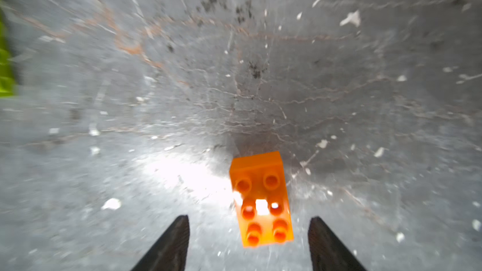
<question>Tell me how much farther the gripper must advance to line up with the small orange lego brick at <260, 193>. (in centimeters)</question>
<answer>2.0 cm</answer>
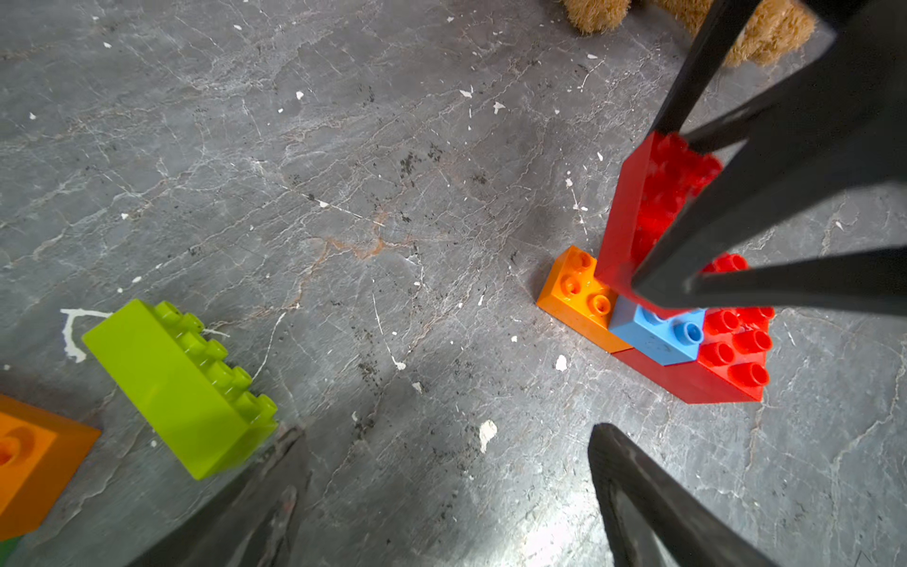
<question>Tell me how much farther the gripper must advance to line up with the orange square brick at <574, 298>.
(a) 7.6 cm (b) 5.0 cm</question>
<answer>a</answer>
